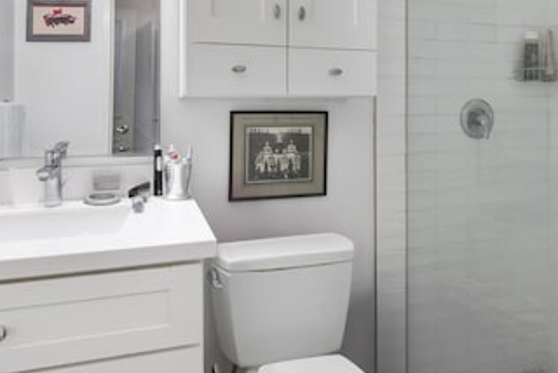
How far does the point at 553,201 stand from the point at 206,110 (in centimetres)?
117

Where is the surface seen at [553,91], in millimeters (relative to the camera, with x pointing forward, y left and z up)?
(1344, -797, 281)

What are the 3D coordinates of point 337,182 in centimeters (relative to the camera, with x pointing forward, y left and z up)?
(195, -24, 3)

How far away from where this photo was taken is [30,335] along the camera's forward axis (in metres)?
1.09

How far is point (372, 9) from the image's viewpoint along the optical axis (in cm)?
165

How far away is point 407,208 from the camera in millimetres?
2053

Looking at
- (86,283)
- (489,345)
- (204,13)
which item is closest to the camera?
(86,283)

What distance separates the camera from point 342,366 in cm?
154

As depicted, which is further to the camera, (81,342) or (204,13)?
(204,13)

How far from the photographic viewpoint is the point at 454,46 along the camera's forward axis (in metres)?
1.69

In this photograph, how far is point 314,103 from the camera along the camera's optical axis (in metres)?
1.86

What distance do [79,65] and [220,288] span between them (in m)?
0.87

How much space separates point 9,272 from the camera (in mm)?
1043

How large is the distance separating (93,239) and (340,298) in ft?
2.75

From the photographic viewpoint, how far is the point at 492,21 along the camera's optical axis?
5.04ft

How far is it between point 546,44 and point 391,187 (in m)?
0.85

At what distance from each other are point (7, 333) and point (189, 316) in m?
0.38

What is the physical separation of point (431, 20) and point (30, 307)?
63.2 inches

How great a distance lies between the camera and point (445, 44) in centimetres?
173

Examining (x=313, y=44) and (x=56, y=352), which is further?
(x=313, y=44)

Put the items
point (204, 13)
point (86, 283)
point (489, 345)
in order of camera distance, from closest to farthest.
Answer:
point (86, 283) < point (204, 13) < point (489, 345)

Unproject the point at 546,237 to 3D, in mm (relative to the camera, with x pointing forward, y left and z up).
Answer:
(1455, -805, -144)
